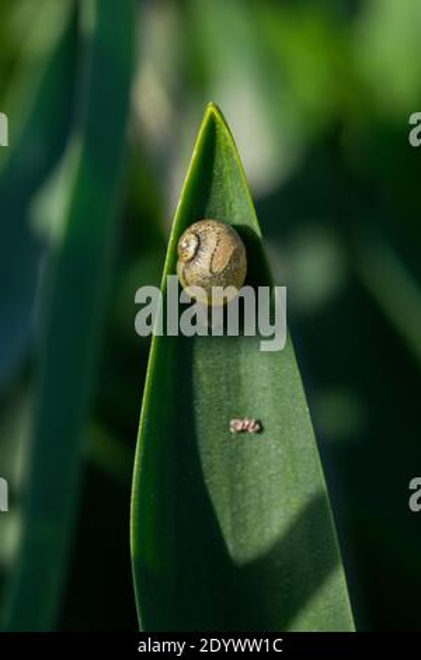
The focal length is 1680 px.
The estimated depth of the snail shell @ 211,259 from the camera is 23.9cm.
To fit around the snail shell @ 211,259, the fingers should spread 1.0cm.
